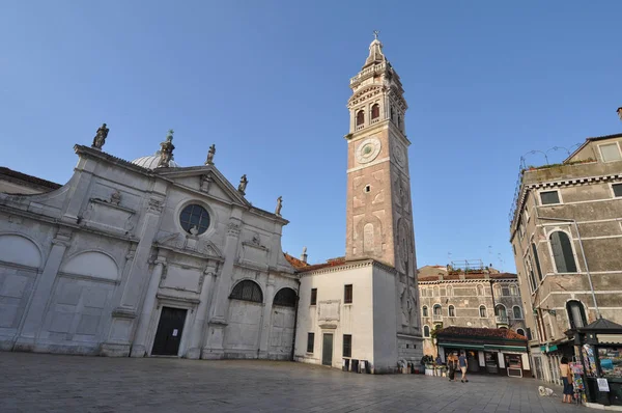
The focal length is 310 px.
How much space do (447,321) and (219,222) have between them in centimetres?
3475

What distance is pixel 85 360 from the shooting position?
42.6ft

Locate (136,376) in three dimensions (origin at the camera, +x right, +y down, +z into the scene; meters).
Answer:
(-5.55, 5.38, 9.91)

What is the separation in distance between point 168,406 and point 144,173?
15.9 metres

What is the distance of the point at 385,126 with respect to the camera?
29.0 metres

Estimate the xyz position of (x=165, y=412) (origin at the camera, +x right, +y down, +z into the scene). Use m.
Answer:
(-2.67, 3.78, 5.73)

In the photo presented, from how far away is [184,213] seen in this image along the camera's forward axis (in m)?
20.6

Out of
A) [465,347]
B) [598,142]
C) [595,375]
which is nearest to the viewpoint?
[595,375]

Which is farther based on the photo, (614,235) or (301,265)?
(301,265)

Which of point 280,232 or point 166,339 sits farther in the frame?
point 280,232

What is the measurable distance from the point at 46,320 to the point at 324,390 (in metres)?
13.6

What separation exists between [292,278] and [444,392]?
14161 mm

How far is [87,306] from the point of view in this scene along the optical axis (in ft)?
51.9

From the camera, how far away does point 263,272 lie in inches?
901

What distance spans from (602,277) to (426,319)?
29994 millimetres

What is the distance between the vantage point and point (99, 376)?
9.20 m

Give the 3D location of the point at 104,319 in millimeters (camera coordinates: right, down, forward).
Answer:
(-10660, 5797, 16094)

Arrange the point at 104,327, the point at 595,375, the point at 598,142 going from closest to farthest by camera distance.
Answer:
1. the point at 595,375
2. the point at 104,327
3. the point at 598,142

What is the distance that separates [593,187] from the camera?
18.0 meters

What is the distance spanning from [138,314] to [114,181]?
25.3ft

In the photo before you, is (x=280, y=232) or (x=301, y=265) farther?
(x=301, y=265)

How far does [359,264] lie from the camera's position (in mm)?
21266

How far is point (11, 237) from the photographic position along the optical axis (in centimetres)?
1445
